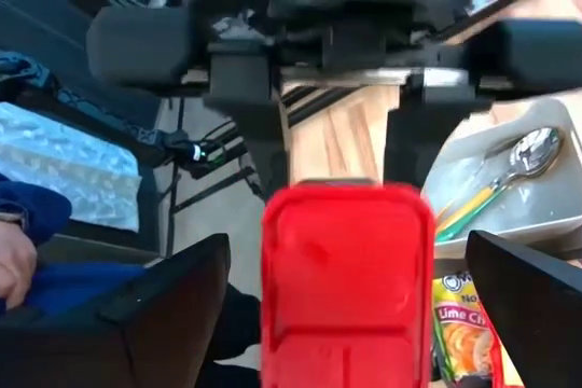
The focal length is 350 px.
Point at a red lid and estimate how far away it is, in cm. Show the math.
Position in the image: (348, 233)
Edges: (263, 286), (430, 286)
Apparent size = 430 − 263 = 167 px
Physical size ≈ 4.5 cm
Depth = focal length × physical size / apparent size = 350 × 4.5 / 167 = 9.4 cm
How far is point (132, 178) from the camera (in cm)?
242.0
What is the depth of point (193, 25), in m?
0.124
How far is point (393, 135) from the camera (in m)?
0.164
